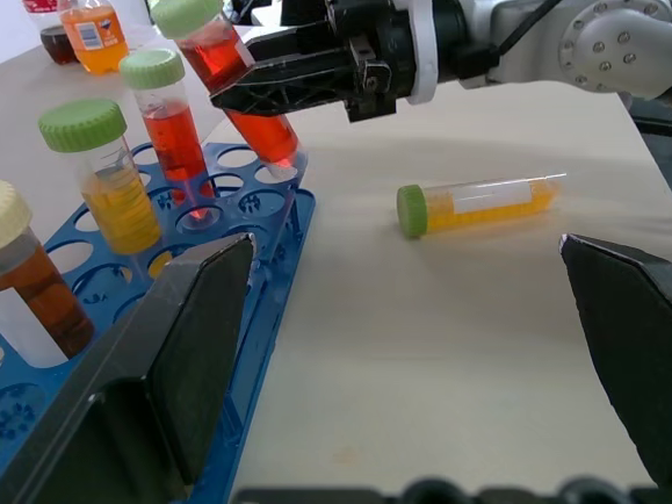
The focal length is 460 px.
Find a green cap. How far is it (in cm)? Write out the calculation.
Pixel: (81, 126)
Edge pixels: (44, 138), (121, 112)
Size in pixels = sqrt((121 - 44)^2 + (138 - 112)^2) = 81 px
Actual size: about 3.4 cm
Distance = focal length * actual size / size in pixels = 460 * 3.4 / 81 = 19.3 cm
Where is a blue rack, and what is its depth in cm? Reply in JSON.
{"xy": [109, 282], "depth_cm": 22.7}
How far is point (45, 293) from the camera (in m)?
0.181
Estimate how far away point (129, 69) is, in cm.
24.8
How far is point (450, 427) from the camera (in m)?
0.212
